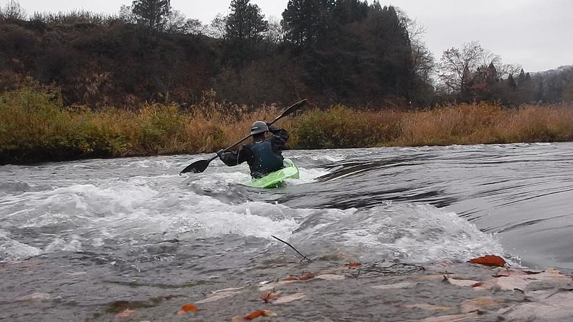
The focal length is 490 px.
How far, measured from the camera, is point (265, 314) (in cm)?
200

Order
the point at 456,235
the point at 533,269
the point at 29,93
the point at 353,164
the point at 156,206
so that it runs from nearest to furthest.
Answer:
the point at 533,269
the point at 456,235
the point at 156,206
the point at 353,164
the point at 29,93

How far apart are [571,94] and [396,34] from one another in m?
22.5

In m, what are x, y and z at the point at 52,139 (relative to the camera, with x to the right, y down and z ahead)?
(-5.66, -0.52, 11.81)

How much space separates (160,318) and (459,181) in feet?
17.0

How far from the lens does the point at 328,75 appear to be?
39656mm

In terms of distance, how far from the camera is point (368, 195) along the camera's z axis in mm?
5641

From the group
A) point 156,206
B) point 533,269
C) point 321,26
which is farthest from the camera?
point 321,26

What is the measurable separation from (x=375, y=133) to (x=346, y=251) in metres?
12.7

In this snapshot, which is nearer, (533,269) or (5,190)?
(533,269)

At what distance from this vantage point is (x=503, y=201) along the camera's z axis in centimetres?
475

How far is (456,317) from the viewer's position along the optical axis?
1.77m

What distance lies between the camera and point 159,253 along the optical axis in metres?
3.43

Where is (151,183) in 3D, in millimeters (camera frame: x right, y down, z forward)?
(-1888, 319, 6828)

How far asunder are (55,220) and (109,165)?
20.9ft

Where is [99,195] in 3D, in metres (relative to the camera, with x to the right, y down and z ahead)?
(-2.05, 0.38, 5.34)

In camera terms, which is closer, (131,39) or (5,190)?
(5,190)

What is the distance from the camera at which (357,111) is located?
16.1 metres

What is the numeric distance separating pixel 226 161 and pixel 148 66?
29.2m

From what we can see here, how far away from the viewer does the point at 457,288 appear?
7.14 feet

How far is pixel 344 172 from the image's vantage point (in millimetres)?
8375

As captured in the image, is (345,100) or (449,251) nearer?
(449,251)

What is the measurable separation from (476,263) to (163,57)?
3515 cm
